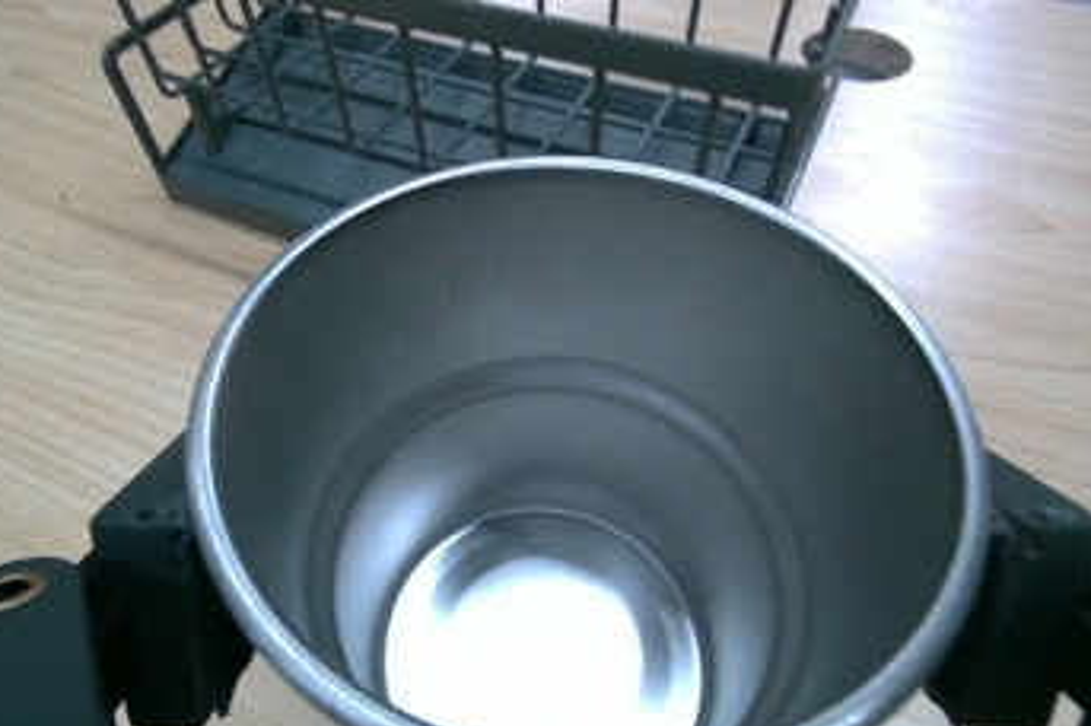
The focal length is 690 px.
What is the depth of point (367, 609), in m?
0.108
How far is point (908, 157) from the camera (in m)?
0.279
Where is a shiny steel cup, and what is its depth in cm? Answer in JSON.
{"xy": [586, 469], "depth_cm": 12.4}
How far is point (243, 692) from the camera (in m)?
0.169
